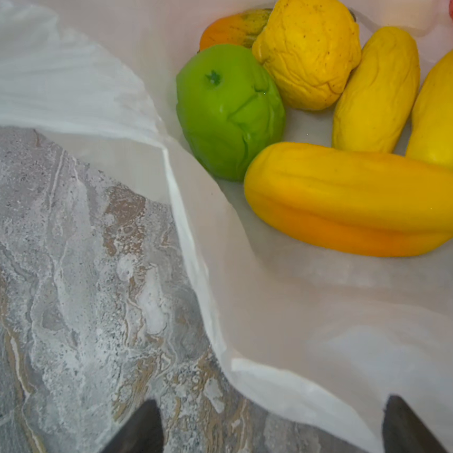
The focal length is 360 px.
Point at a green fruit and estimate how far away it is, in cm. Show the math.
Pixel: (230, 108)
Opposite edges: (188, 61), (260, 150)
Size in pixels = √((260 - 188)² + (150 - 61)²) = 114 px
Actual size ≈ 6.6 cm
Distance from the camera = focal length · actual size / size in pixels = 360 · 6.6 / 114 = 20.8 cm
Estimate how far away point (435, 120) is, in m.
0.210
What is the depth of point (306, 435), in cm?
16.6
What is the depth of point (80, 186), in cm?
25.5
